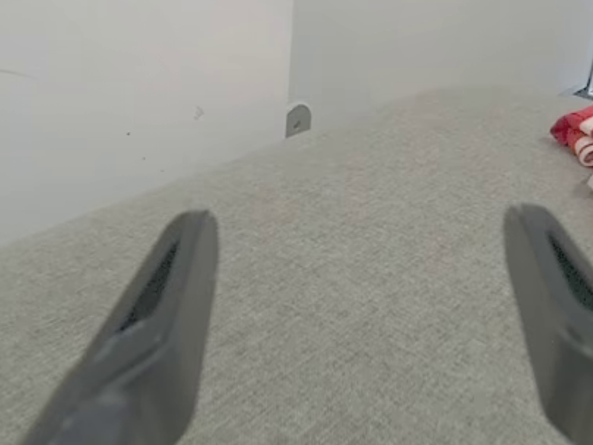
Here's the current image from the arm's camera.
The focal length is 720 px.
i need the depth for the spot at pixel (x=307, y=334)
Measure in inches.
Roughly 9.7 inches.
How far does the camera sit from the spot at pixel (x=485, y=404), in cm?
I'd say 21.8 centimetres.
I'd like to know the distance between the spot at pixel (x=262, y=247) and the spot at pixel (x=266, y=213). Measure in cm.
Looks like 2.5 centimetres.
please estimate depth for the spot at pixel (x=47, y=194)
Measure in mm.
I'd say 493 millimetres.
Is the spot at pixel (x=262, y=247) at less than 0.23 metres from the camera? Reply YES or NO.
NO
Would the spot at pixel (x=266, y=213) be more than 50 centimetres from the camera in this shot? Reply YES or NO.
NO
